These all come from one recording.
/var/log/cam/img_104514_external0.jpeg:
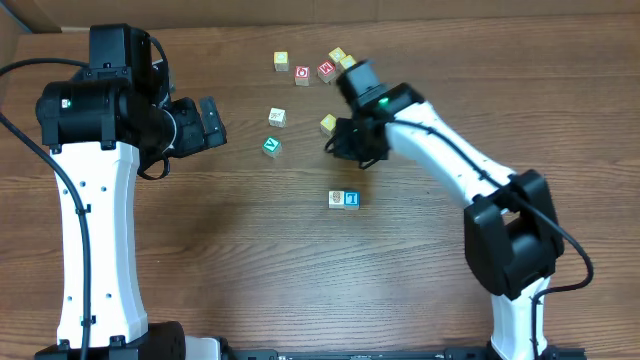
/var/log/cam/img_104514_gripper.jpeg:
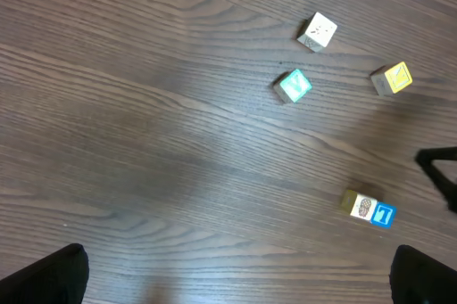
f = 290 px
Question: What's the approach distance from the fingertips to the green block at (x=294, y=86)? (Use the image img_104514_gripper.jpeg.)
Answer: Around 27.3 centimetres

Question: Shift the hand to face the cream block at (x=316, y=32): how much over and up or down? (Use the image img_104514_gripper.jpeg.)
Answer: 9.5 centimetres to the right; 5.6 centimetres up

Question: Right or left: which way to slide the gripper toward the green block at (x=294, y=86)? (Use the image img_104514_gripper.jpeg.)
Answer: Right

